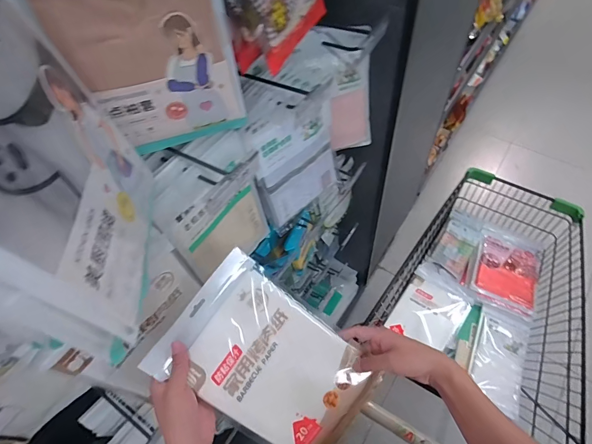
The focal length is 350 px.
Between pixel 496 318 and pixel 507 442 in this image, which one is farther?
pixel 496 318

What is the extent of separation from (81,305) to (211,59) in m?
0.288

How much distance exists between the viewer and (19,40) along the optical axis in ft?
0.916

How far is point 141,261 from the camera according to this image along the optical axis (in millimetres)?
365

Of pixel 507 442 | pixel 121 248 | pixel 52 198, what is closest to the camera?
pixel 52 198

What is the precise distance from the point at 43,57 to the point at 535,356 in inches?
47.83

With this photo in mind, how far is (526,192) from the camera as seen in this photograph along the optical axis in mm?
1081

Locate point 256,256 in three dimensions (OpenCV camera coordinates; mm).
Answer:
(-88, 80, 827)

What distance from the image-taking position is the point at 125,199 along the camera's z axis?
0.364 metres

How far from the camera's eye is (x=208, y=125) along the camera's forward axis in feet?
1.584

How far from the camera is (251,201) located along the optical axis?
26.52 inches

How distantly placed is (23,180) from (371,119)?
72.7 cm

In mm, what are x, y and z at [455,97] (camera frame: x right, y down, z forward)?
(907, -706, 1936)

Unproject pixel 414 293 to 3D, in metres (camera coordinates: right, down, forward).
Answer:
(0.389, 0.233, 1.128)

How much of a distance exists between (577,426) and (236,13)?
956mm

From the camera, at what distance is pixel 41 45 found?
0.306 metres

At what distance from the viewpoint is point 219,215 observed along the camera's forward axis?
0.594 meters

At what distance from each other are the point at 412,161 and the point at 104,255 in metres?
1.541

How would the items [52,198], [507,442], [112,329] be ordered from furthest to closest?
[507,442], [112,329], [52,198]

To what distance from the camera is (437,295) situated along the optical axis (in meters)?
1.124

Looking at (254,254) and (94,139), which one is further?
(254,254)

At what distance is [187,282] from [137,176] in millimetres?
225

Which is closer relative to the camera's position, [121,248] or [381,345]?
[121,248]
